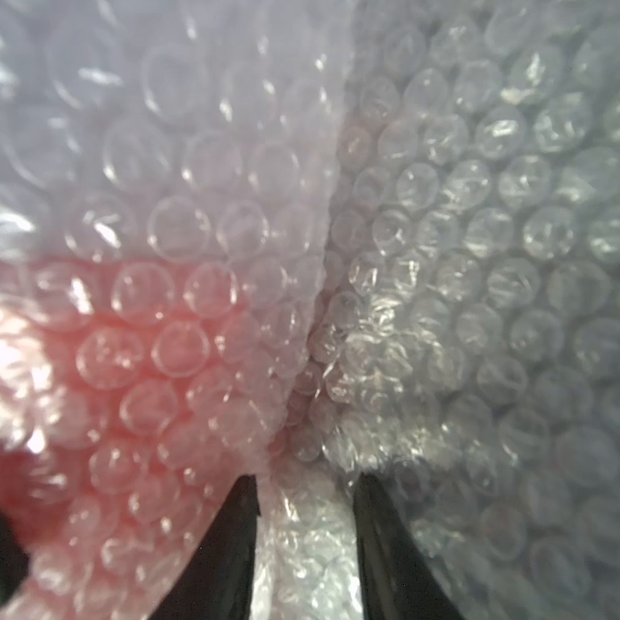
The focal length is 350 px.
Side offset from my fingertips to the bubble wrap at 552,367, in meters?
right by 0.052 m
